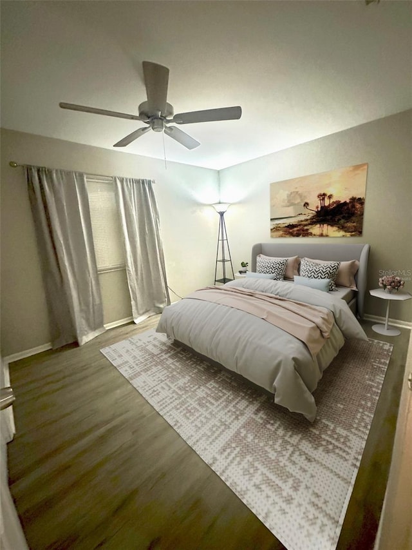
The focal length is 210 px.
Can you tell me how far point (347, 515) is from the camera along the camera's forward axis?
1068mm

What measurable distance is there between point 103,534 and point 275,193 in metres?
4.09

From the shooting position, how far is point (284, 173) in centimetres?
352

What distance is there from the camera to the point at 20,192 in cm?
245

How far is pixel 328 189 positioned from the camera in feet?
10.2

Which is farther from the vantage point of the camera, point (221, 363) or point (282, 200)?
point (282, 200)

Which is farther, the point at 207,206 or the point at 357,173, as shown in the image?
the point at 207,206

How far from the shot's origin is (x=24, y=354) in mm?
2604

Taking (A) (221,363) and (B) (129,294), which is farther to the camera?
(B) (129,294)

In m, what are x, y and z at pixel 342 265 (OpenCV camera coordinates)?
(1.84, -0.13, 2.89)

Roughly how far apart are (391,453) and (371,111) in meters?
3.16

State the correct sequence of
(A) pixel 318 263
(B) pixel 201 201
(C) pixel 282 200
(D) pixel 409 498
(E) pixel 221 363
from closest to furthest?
1. (D) pixel 409 498
2. (E) pixel 221 363
3. (A) pixel 318 263
4. (C) pixel 282 200
5. (B) pixel 201 201

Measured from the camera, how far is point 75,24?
122 cm

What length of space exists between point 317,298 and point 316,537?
173cm

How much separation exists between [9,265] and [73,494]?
7.72ft

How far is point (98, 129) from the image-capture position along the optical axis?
243 cm

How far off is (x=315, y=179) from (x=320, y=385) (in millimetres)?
2803

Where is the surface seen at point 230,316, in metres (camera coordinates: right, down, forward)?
(0.23, 0.40, 2.06)

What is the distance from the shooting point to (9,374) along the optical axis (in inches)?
90.7

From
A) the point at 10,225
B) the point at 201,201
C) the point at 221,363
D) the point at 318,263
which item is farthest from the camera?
the point at 201,201

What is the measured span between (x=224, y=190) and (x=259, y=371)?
3.84m

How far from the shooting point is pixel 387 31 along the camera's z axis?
1.36 m

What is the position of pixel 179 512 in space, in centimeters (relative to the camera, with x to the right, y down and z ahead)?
(-14, 125, 113)
